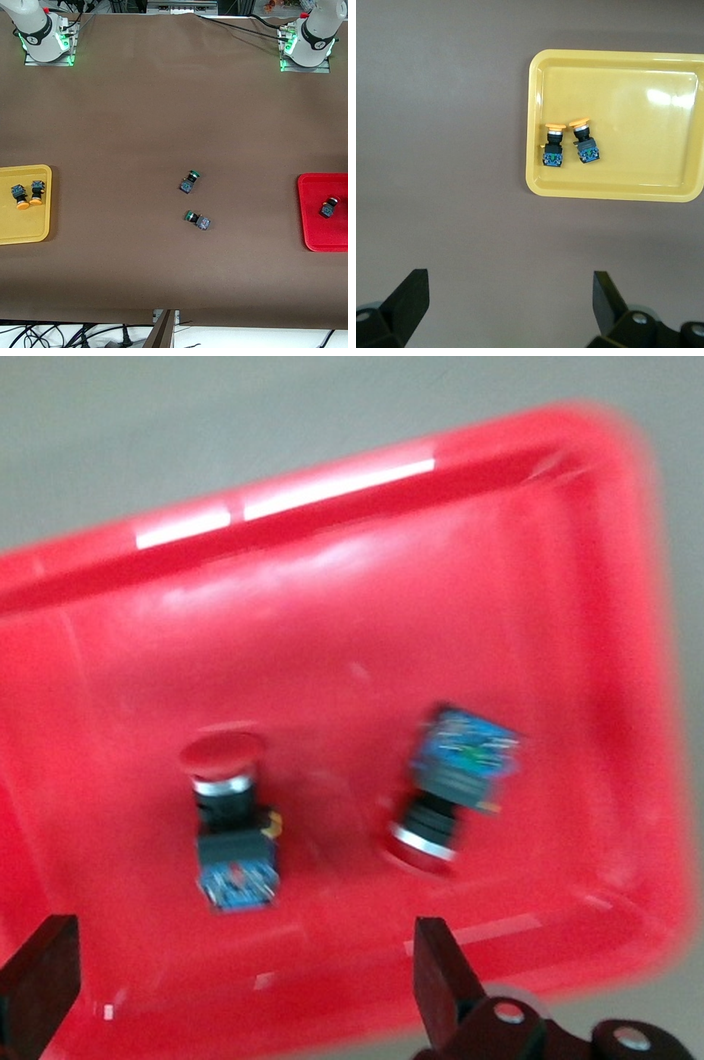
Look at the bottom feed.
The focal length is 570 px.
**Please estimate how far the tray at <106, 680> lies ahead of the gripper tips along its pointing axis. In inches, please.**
4.7 in

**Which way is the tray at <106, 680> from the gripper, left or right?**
left

